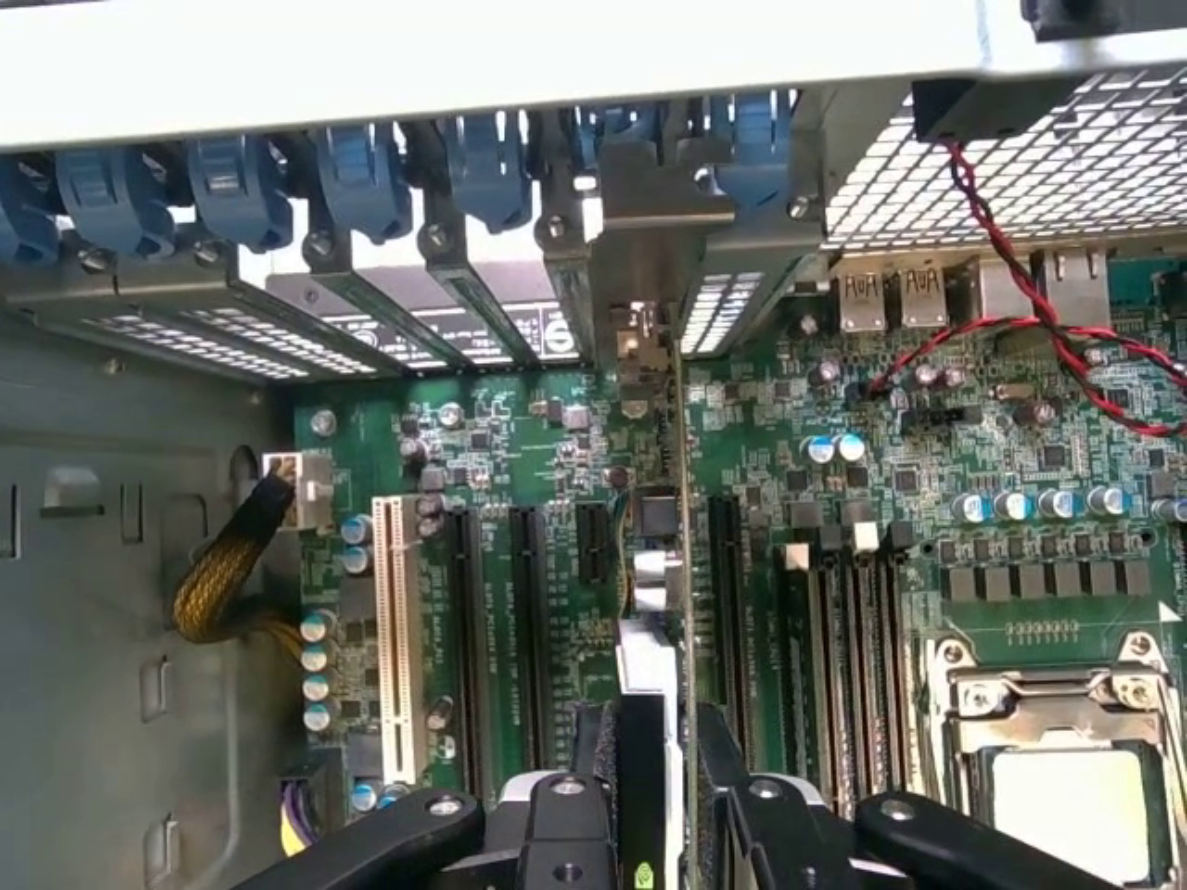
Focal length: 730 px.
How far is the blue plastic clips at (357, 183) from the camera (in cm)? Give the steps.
Actual size ≈ 1.2 cm
Edge pixels: (326, 192), (401, 173)
Apparent size = √((401 − 326)² + (192 − 173)²) = 77 px
Depth = focal length × actual size / apparent size = 730 × 1.2 / 77 = 11.4 cm
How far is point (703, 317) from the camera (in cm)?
17.2
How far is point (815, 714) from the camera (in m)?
0.222
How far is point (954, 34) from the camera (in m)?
0.080
